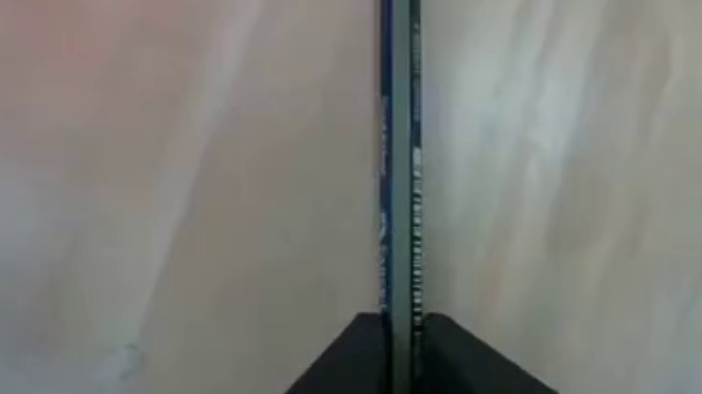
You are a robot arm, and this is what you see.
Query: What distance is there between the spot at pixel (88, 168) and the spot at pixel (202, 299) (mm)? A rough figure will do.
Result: 28
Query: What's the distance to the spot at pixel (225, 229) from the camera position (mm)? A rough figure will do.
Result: 101
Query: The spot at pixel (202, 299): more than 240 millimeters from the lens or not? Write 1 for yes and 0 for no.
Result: 0
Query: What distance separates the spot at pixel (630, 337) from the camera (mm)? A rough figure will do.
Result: 100
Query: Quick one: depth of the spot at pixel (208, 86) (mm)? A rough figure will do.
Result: 103
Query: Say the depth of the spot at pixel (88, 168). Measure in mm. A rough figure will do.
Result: 101
